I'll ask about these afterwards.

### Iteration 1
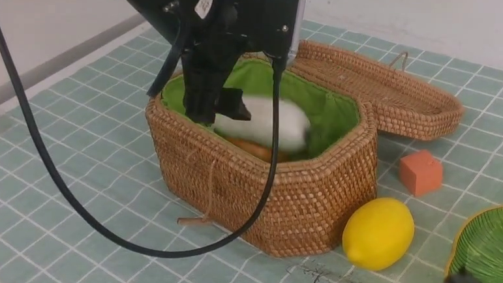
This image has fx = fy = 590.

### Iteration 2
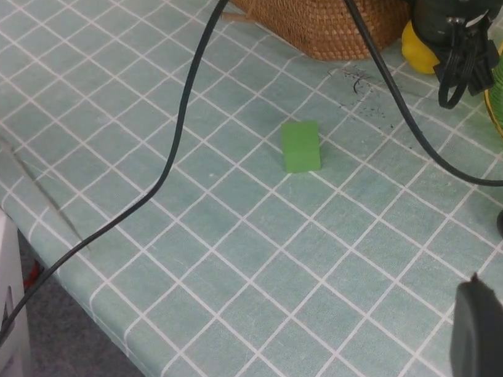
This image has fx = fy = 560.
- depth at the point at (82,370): 51.3in
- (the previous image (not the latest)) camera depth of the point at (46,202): 30.7in
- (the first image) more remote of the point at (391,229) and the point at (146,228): the point at (146,228)
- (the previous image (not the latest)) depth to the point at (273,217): 23.5in
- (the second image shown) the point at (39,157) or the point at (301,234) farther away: the point at (39,157)
